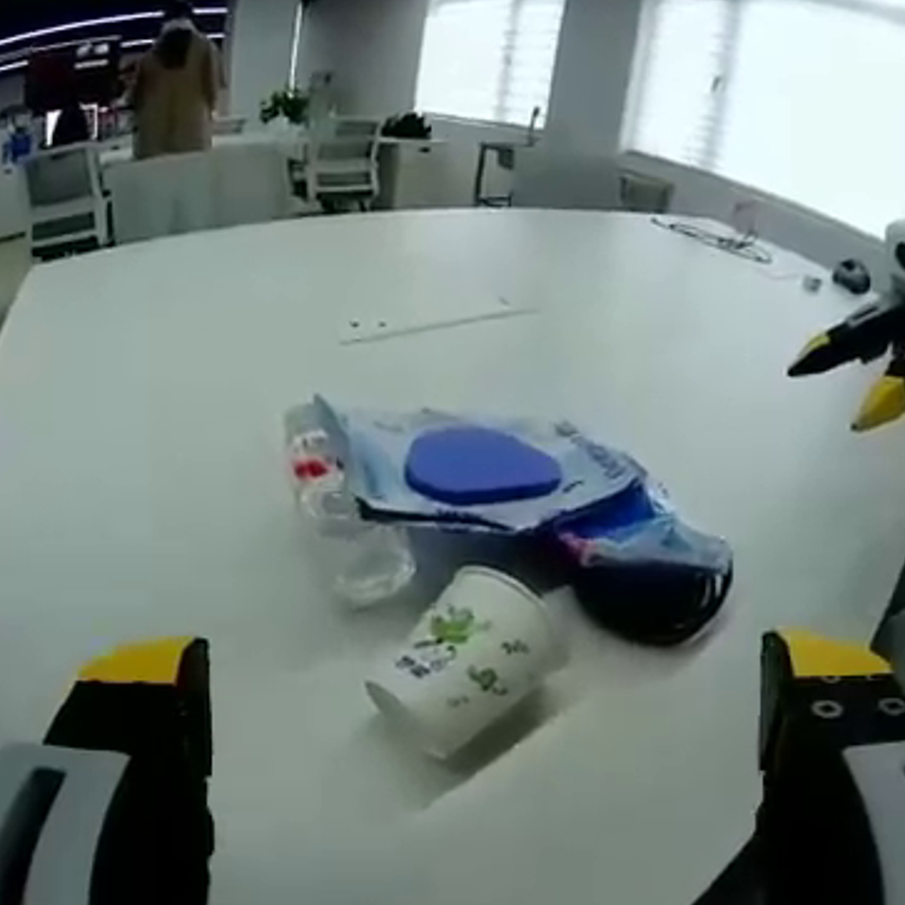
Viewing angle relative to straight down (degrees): 53 degrees
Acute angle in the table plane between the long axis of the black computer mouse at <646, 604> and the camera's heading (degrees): 83 degrees
